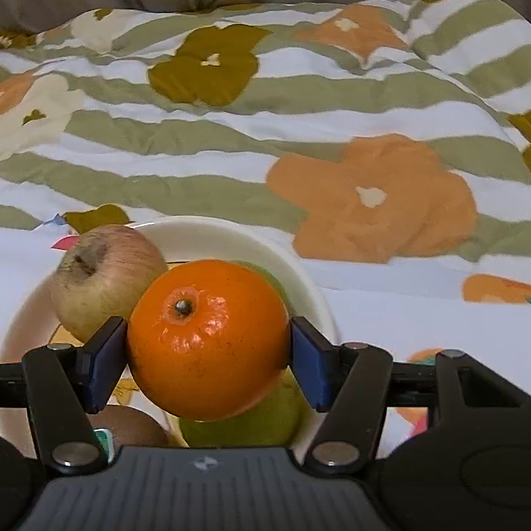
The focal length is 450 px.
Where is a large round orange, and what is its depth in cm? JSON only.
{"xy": [208, 331], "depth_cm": 11.9}
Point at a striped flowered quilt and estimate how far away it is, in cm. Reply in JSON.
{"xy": [423, 135], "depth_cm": 58.9}
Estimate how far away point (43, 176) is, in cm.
77.2
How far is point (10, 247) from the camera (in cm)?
37.3
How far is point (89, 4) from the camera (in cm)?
126.8
